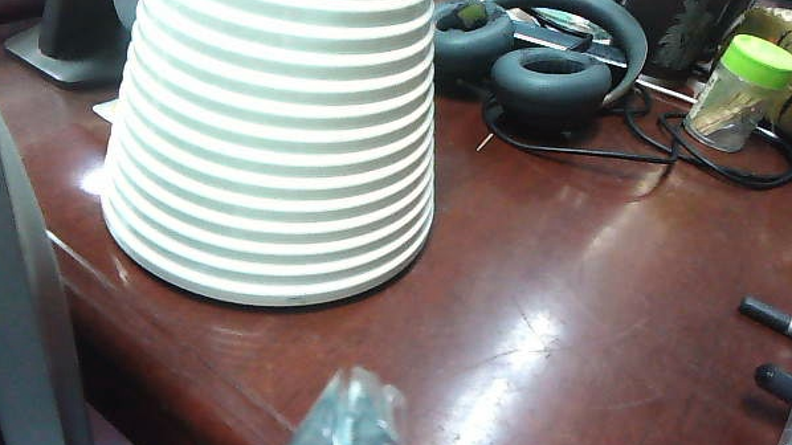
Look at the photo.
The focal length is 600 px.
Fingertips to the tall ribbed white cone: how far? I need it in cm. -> approximately 13.0 cm
